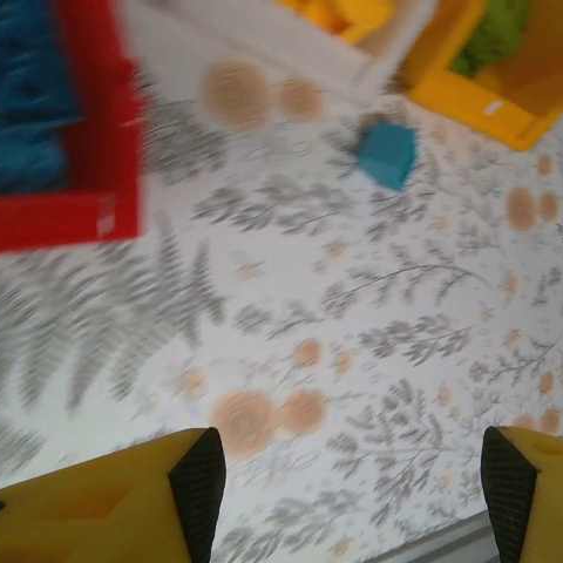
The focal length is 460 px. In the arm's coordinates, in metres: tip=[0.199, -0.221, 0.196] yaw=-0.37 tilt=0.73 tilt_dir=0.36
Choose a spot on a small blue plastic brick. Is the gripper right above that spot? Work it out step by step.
Small blue plastic brick: at (385, 155)
Going straight down, the gripper lands at: (165, 350)
Offset right in the picture ≈ 0.132 m
Offset up in the picture ≈ 0.117 m
Picture right, in the arm's axes = (cos(yaw), sin(yaw)) = (cos(-0.37), sin(-0.37)) = (0.932, -0.362)
Picture up, in the arm's axes = (-sin(yaw), cos(yaw)) = (0.362, 0.932)
Move = offset right × picture right + offset up × picture up = 0.132 × (0.932, -0.362) + 0.117 × (0.362, 0.932) = (0.165, 0.061) m
New position = tip + move = (0.199, -0.221) + (0.165, 0.061) = (0.364, -0.160) m
Distance to move = √(0.165² + 0.061²) = 0.176 m
Lined up (within 0.02 m)? 0.176 ≥ 0.02, so no
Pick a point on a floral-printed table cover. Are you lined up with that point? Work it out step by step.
Floral-printed table cover: at (305, 310)
Going straight down, the gripper lands at: (165, 350)
Offset right in the picture ≈ 0.086 m
Offset up in the picture ≈ 0.018 m
Picture right, in the arm's axes = (cos(yaw), sin(yaw)) = (cos(-0.37), sin(-0.37)) = (0.932, -0.362)
Picture up, in the arm's axes = (-sin(yaw), cos(yaw)) = (0.362, 0.932)
Move = offset right × picture right + offset up × picture up = 0.086 × (0.932, -0.362) + 0.018 × (0.362, 0.932) = (0.087, -0.014) m
New position = tip + move = (0.199, -0.221) + (0.087, -0.014) = (0.286, -0.235) m
Distance to move = √(0.087² + (-0.014)²) = 0.088 m
Lined up (within 0.02 m)? 0.088 ≥ 0.02, so no
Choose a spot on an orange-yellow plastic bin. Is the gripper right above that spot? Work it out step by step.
Orange-yellow plastic bin: at (519, 96)
Going straight down, the gripper lands at: (165, 350)
Offset right in the picture ≈ 0.263 m
Offset up in the picture ≈ 0.181 m
Picture right, in the arm's axes = (cos(yaw), sin(yaw)) = (cos(-0.37), sin(-0.37)) = (0.932, -0.362)
Picture up, in the arm's axes = (-sin(yaw), cos(yaw)) = (0.362, 0.932)
Move = offset right × picture right + offset up × picture up = 0.263 × (0.932, -0.362) + 0.181 × (0.362, 0.932) = (0.311, 0.073) m
New position = tip + move = (0.199, -0.221) + (0.311, 0.073) = (0.510, -0.148) m
Distance to move = √(0.311² + 0.073²) = 0.319 m
Lined up (within 0.02 m)? 0.319 ≥ 0.02, so no
